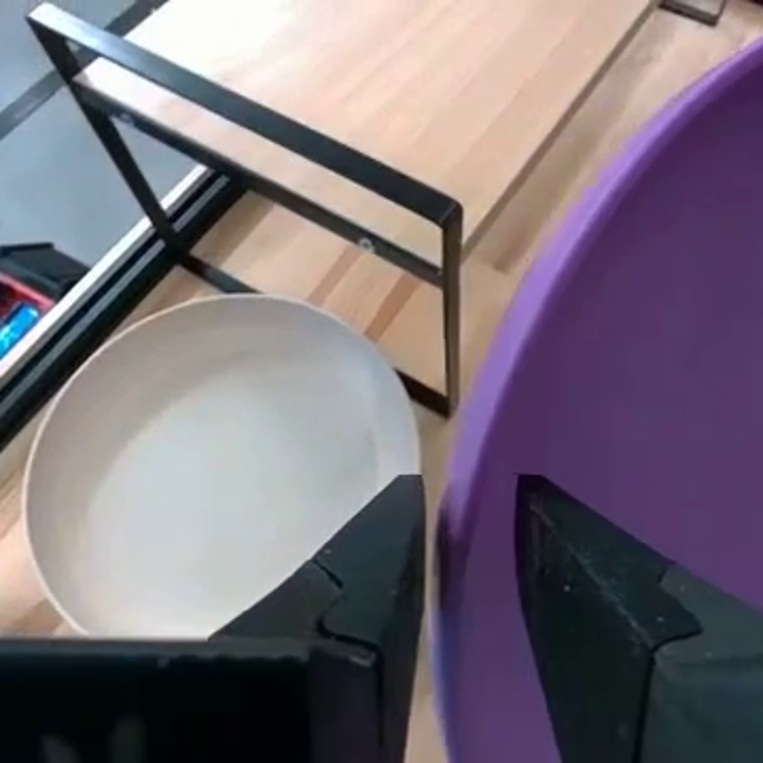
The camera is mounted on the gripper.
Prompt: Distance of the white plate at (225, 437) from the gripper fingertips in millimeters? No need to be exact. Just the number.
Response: 298

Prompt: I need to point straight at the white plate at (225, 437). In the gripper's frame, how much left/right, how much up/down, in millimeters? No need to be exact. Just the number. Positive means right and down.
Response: [-117, 102]

